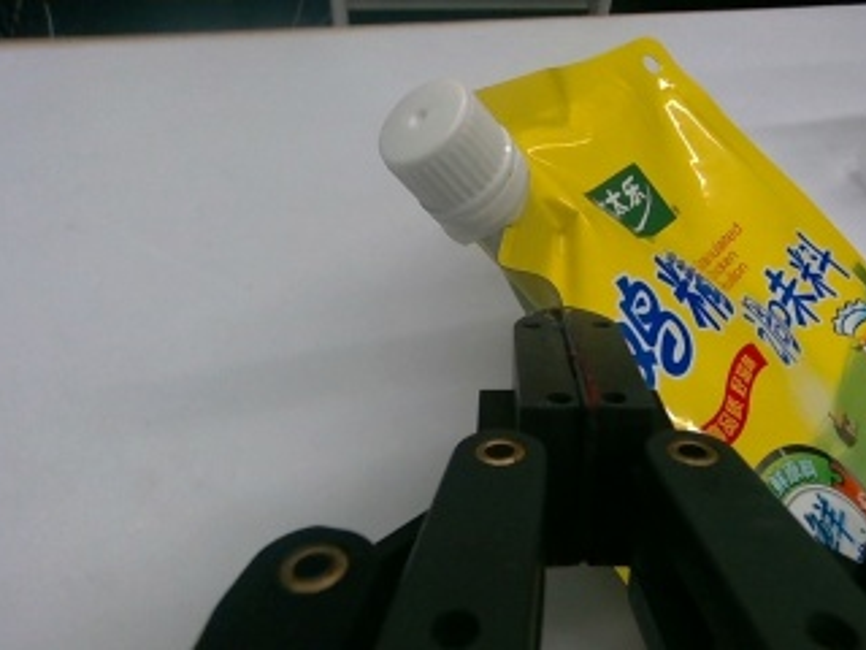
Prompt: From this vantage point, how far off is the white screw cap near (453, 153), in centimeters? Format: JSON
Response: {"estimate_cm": 10.8}

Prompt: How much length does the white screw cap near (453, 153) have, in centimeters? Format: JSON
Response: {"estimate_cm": 3.3}

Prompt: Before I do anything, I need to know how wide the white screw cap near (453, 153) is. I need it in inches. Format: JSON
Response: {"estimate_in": 0.9}

